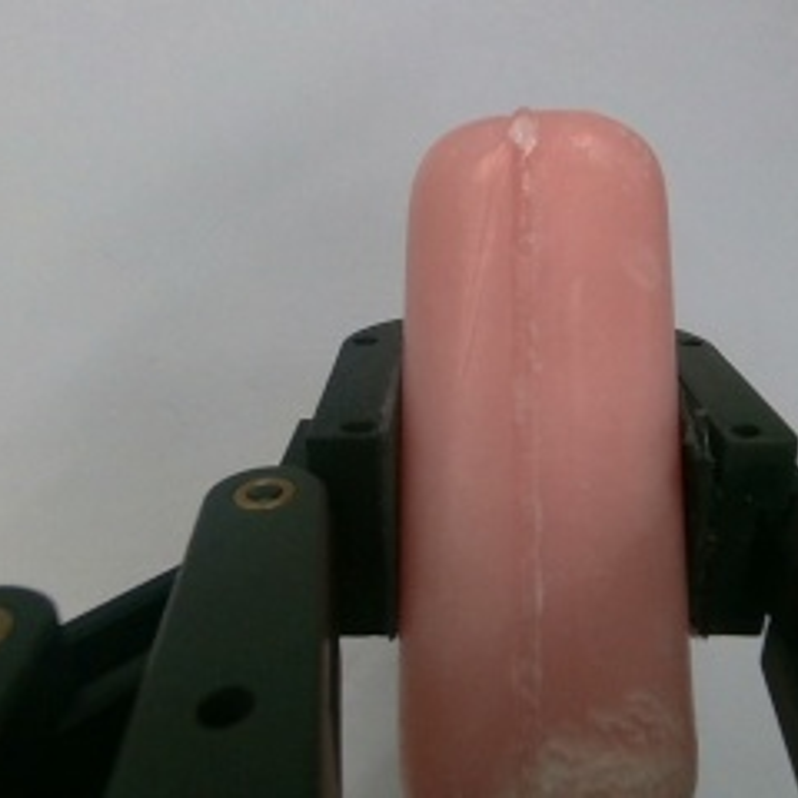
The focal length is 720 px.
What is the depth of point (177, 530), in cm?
17.1
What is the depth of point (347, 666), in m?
0.164
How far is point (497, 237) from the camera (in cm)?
7.6
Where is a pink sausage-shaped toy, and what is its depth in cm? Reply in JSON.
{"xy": [546, 650], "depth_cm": 6.7}
